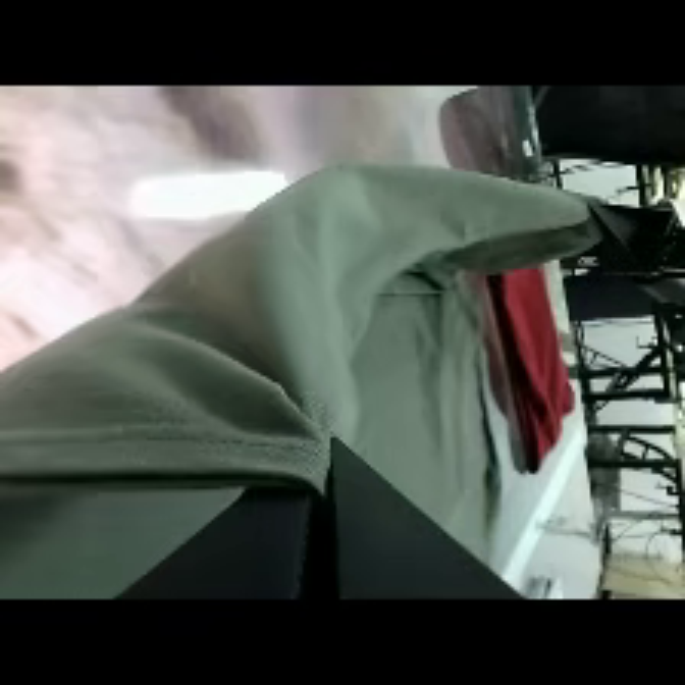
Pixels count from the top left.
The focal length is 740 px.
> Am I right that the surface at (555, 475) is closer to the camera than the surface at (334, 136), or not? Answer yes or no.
No.
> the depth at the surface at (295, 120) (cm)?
55.5 cm.
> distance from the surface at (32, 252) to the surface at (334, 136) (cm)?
33.1 cm.
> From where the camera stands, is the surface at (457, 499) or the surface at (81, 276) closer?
The surface at (81, 276).
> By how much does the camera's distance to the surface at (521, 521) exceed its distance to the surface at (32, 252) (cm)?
57.1 cm.
